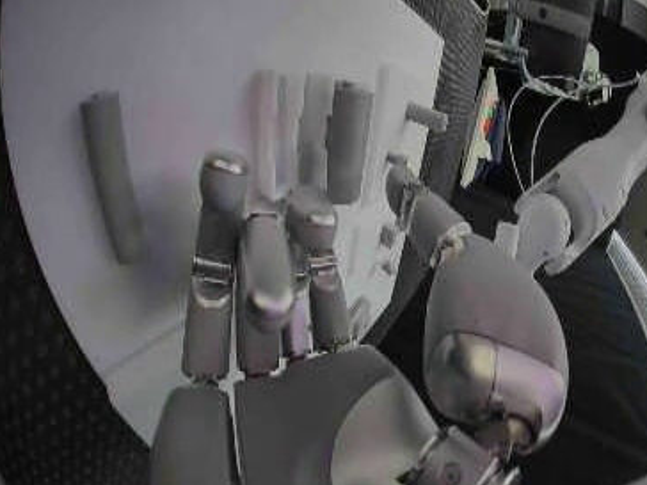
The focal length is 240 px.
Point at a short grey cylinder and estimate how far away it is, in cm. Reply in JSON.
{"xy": [347, 132], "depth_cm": 13.6}
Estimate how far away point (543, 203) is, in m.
0.27
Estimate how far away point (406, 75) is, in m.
0.23
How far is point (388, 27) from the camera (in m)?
0.18
